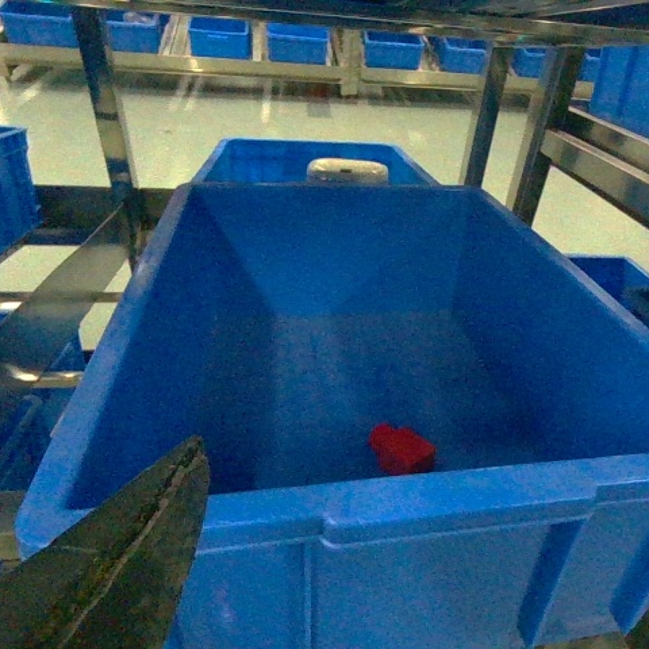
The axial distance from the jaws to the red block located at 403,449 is 27 centimetres.
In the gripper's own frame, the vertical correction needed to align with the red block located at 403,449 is 25 centimetres down.
